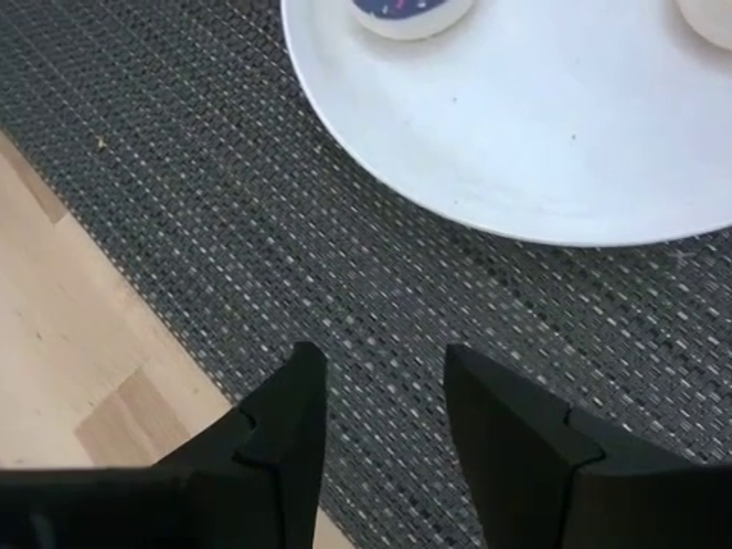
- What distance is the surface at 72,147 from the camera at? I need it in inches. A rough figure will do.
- About 8 in
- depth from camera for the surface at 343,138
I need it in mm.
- About 158 mm
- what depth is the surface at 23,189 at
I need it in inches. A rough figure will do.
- About 8 in
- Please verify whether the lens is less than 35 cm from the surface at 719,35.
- Yes
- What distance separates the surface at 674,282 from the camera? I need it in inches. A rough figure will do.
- About 6 in
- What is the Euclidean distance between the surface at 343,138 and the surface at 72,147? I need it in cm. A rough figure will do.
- About 13 cm
